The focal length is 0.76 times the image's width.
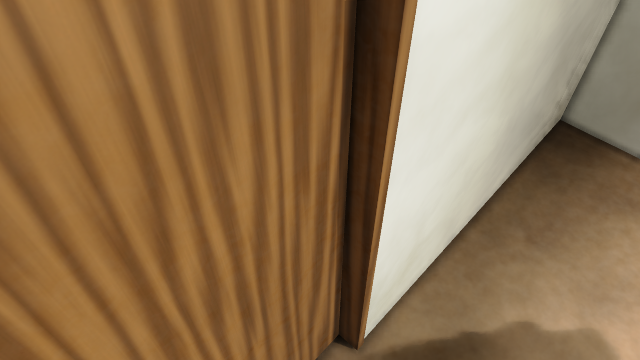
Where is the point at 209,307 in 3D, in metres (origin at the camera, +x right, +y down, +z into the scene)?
(-0.181, 0.209, 0.800)

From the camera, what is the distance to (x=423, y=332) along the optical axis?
1528mm

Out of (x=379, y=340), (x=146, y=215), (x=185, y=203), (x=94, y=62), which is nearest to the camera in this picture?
(x=94, y=62)

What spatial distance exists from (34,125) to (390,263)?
991 mm

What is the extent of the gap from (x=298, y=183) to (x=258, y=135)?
17.3cm

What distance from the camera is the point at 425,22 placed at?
2.265 ft

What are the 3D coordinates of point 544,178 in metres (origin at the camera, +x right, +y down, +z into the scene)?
(0.884, -0.006, 1.924)

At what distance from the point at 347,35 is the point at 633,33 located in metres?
1.537

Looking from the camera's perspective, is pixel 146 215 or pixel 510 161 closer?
pixel 146 215

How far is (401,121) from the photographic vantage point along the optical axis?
816 millimetres

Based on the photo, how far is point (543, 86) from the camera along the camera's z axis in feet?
4.964

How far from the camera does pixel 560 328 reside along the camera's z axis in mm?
1533

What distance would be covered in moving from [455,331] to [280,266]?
0.844 m

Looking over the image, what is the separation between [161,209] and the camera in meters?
0.582

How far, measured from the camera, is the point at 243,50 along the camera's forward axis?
0.542m

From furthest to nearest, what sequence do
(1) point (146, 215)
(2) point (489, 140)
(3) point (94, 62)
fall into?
(2) point (489, 140), (1) point (146, 215), (3) point (94, 62)

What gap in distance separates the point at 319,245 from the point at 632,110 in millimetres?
1551

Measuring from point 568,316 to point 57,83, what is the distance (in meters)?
1.618

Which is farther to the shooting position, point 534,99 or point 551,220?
point 551,220

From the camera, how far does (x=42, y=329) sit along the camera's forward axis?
0.540m

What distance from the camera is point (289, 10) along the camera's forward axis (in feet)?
1.850

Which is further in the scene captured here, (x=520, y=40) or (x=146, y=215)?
(x=520, y=40)

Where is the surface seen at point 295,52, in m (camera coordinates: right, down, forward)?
(-0.031, -0.160, 0.613)
